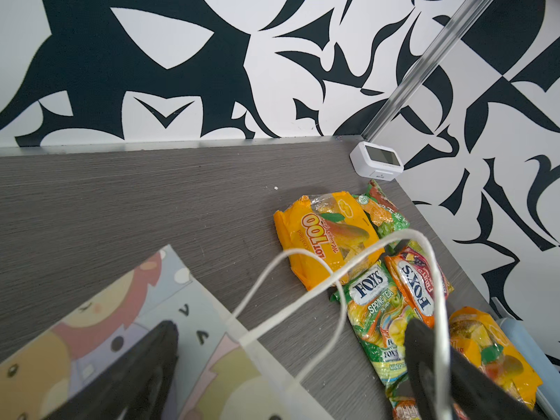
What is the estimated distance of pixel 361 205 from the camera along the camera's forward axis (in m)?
0.471

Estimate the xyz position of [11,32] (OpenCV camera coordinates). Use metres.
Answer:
(-0.278, -0.172, 0.248)

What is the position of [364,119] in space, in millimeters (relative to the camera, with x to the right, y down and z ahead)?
(257, -256, 693)

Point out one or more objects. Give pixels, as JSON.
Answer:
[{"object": "white cord handle", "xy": [324, 284]}]

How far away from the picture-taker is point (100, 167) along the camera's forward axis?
1.117ft

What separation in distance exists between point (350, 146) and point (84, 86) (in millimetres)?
563

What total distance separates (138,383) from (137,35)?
363mm

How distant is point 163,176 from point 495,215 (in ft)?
2.353

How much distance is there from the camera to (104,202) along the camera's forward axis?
1.045ft

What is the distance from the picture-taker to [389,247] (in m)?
0.455

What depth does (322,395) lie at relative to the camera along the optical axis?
0.301 metres

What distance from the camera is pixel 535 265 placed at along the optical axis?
0.502 meters

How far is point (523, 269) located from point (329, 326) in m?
0.511

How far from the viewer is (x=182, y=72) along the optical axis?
0.354 m

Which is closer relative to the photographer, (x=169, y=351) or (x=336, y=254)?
(x=169, y=351)

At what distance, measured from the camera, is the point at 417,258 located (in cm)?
45.7

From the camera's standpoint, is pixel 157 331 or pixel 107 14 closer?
pixel 157 331

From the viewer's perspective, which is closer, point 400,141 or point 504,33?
point 504,33
